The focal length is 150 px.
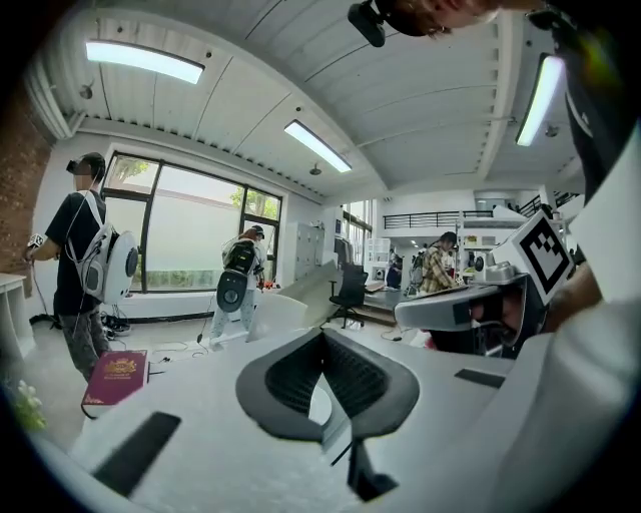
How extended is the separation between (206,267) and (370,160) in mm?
3476

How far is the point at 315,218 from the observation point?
4195 millimetres

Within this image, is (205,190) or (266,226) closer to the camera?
(205,190)

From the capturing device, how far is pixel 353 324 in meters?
2.514

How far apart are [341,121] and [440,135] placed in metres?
1.427

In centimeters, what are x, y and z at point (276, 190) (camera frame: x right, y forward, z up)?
(-100.3, 328.6, 146.9)

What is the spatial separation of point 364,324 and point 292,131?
3059 mm

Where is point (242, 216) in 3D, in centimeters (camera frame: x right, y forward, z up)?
(-161.5, 291.5, 78.0)

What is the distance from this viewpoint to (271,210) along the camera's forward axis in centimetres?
349.7

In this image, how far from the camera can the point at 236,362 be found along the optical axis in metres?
0.397

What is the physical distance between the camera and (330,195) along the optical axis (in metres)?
4.193

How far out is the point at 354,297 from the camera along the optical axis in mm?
2647

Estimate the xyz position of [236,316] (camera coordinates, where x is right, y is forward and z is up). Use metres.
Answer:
(-1.435, 2.311, -1.068)

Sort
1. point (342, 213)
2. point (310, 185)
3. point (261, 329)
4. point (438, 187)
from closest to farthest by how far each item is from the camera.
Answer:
point (261, 329) → point (438, 187) → point (310, 185) → point (342, 213)

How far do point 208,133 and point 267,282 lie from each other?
3.052m

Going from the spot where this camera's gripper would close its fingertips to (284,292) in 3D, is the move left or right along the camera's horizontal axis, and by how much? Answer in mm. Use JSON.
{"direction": "left", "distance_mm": 685}

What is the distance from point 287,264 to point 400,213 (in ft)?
14.156

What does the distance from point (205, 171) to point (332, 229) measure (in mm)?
3636

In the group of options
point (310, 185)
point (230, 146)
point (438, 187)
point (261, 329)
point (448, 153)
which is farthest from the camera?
point (310, 185)

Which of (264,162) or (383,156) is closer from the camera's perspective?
(383,156)

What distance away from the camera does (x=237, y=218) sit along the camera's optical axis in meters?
2.877

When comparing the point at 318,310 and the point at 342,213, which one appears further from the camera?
the point at 342,213

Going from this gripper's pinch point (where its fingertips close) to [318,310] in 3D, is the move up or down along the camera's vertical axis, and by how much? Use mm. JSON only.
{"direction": "down", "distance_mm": 1027}

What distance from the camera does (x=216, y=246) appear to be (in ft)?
8.521

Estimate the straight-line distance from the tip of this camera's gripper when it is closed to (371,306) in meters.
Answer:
3.165

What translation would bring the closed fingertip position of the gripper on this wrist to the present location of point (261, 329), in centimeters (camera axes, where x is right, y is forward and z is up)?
(-41.8, 85.3, -47.5)

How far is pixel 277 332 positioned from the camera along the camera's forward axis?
88.9cm
